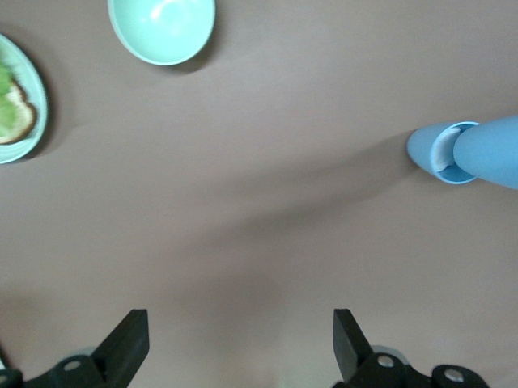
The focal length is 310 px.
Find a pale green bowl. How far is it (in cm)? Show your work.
Position in the image: (164, 32)
Edge pixels: (116, 32), (210, 32)
Size in the image = 210 - 116 = 94 px
Actual size ~ 12.6 cm
Distance = focal length * actual size / size in the image = 310 * 12.6 / 94 = 41.6 cm
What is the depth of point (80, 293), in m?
0.578
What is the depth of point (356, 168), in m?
0.502
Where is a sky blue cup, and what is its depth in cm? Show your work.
Position in the image: (430, 145)
Edge pixels: (442, 123), (442, 180)
Size in the image = 180 - 123 = 57 px
Actual size ~ 7.6 cm
Distance = focal length * actual size / size in the image = 310 * 7.6 / 57 = 41.3 cm
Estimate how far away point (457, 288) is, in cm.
55.6
